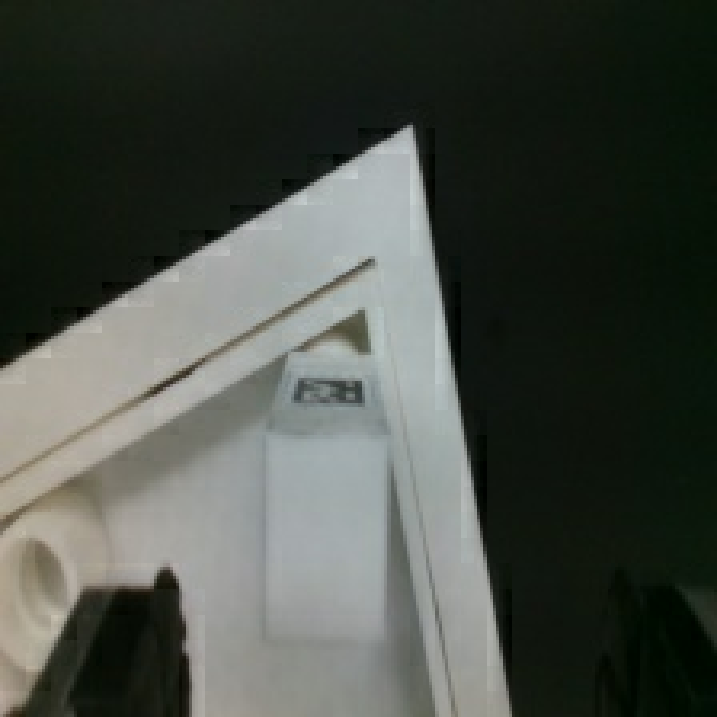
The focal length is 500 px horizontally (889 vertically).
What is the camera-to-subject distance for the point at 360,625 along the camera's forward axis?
0.395ft

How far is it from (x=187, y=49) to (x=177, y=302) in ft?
0.19

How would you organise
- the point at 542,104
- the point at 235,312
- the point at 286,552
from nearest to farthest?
the point at 286,552
the point at 235,312
the point at 542,104

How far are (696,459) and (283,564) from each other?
0.19 meters

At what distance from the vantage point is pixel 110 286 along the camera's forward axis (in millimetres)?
200

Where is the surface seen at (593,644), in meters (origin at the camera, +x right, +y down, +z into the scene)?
(0.101, 0.072, 0.224)

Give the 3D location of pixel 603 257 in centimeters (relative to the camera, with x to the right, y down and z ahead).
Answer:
(9.7, -2.2, 20.6)

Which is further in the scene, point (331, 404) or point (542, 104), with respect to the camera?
point (542, 104)

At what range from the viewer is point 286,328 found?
0.18 metres

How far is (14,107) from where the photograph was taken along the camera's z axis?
0.629ft

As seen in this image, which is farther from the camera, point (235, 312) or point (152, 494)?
point (152, 494)

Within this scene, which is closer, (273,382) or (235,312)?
(235,312)

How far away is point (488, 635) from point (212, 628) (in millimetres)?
113

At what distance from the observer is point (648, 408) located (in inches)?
8.40

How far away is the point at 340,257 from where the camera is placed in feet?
0.57

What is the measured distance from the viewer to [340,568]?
4.67 inches

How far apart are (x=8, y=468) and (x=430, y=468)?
14.8 centimetres

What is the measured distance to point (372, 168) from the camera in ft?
0.56

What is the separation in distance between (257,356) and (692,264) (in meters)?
0.18

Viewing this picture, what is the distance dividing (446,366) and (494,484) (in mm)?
53

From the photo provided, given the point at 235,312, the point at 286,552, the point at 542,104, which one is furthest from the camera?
the point at 542,104

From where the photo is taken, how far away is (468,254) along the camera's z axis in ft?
0.67

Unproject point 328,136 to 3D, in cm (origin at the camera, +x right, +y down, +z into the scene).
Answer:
(-1.4, -4.8, 19.7)
